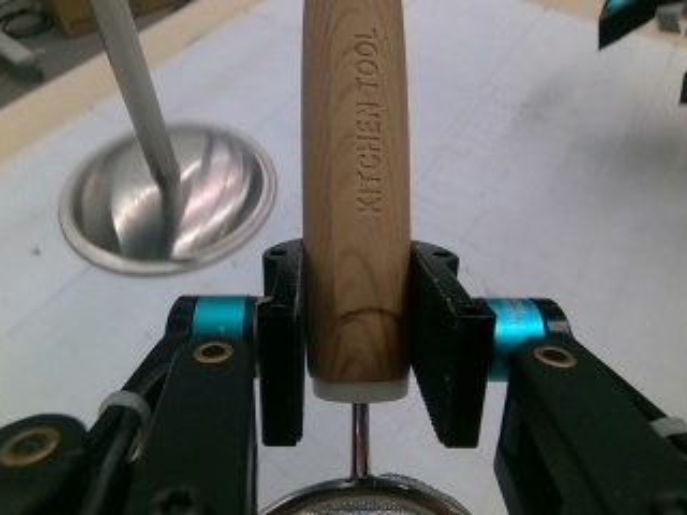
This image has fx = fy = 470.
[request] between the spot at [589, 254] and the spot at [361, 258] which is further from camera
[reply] spot at [589, 254]
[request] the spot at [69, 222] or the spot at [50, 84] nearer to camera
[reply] spot at [69, 222]
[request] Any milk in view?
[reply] No.
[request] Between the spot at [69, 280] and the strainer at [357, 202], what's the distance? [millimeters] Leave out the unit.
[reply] 250
